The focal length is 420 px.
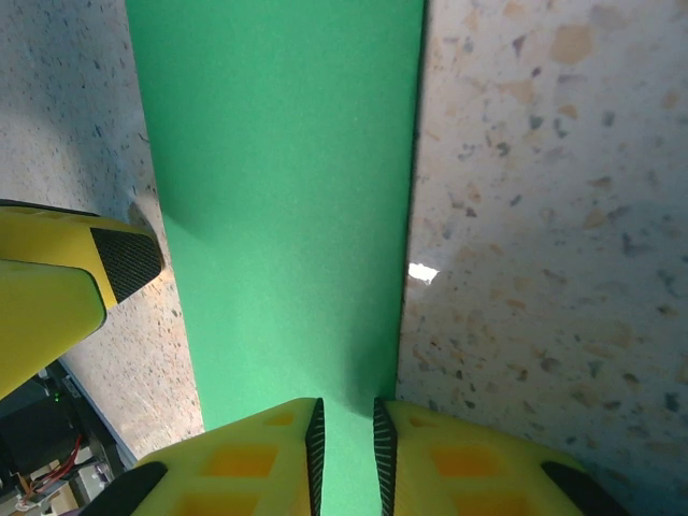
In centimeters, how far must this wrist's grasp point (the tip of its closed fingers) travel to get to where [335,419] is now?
1.5

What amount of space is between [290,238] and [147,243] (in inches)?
3.26

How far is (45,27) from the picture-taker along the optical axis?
6.32 inches

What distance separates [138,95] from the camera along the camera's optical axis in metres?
0.125

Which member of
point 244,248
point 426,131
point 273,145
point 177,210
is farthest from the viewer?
point 177,210

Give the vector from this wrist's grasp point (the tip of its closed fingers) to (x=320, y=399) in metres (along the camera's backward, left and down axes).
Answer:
(0.000, 0.007, -0.004)

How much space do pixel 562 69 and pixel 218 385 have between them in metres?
0.146

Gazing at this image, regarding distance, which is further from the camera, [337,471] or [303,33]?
[337,471]

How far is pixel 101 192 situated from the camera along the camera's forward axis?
0.178m

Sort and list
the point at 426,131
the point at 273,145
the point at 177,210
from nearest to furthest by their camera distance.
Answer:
the point at 426,131 < the point at 273,145 < the point at 177,210

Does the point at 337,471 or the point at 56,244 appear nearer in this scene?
the point at 337,471

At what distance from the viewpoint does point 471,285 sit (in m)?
0.067

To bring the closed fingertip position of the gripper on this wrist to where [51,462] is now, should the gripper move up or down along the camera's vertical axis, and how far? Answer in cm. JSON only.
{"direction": "down", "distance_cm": 16.3}

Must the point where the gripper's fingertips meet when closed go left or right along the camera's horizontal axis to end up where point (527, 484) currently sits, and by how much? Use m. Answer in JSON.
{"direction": "right", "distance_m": 0.024}

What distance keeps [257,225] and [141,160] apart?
0.064m

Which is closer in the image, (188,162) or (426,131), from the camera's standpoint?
(426,131)

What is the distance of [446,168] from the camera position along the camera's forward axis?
63mm

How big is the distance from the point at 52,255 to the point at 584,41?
0.543 feet

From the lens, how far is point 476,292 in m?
0.067

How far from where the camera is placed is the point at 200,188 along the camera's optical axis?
11.6 centimetres

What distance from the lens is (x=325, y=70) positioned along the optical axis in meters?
0.073

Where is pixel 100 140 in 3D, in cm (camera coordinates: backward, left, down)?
(-16.0, 9.4, -4.7)

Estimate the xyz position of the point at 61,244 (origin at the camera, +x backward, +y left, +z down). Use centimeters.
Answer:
(-14.6, 10.0, -0.6)

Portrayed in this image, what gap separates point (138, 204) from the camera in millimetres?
154

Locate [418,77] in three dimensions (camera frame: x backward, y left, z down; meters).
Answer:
(-0.062, -0.011, -0.027)
